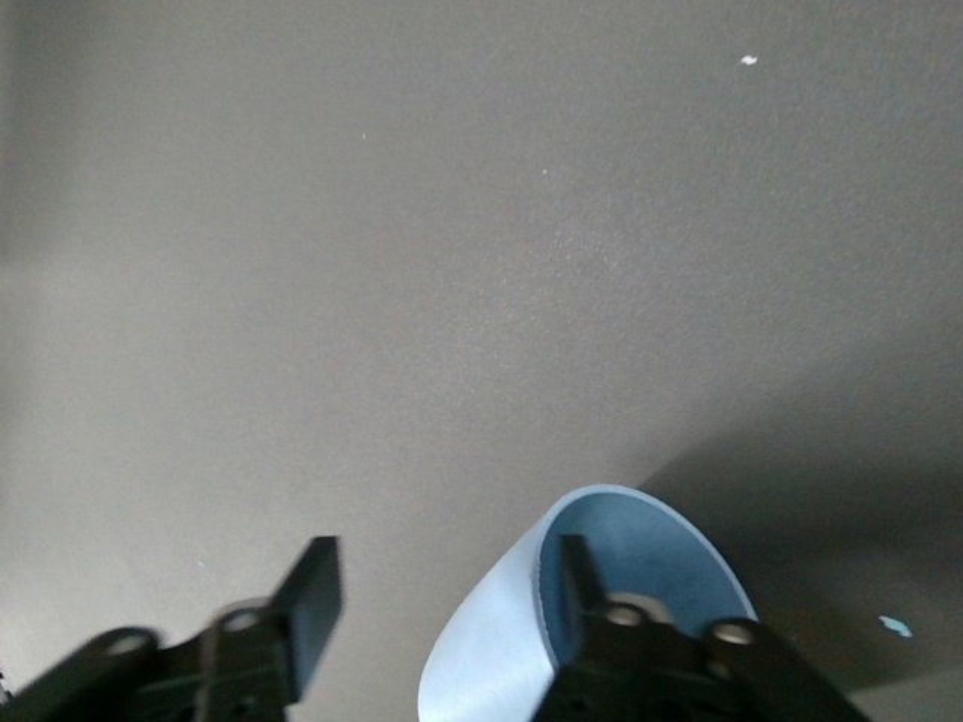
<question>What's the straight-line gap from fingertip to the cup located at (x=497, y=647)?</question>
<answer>~2.0 centimetres</answer>
